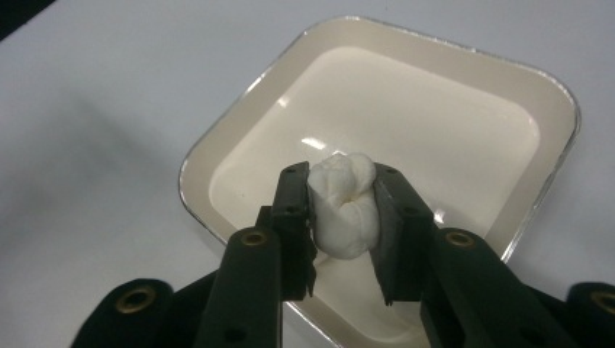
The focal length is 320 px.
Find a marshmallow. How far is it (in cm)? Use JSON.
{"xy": [340, 179], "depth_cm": 9.2}
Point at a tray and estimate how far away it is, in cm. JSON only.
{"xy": [453, 113], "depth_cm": 16.4}
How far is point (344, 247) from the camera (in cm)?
9.0
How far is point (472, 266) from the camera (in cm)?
6.1
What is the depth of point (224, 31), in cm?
24.9
